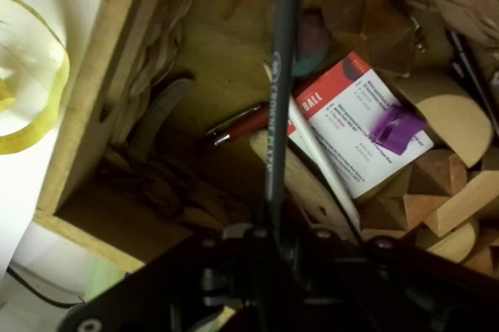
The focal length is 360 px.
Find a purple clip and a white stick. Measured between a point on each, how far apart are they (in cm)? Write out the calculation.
Purple clip: at (396, 129), depth ~ 22.3 cm
White stick: at (321, 153), depth ~ 24.0 cm
Gap across the image ~ 4.2 cm
Depth gap = 24.0 - 22.3 = 1.7 cm
Straight-line distance = sqrt(gap across the image**2 + depth gap**2) = sqrt(4.2**2 + 1.7**2) = 4.5 cm
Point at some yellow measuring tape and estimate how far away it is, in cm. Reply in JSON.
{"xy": [0, 144], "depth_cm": 25.8}
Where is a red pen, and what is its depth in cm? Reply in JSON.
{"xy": [242, 123], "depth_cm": 24.5}
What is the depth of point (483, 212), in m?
0.249
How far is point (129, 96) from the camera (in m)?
0.193
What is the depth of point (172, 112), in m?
0.254
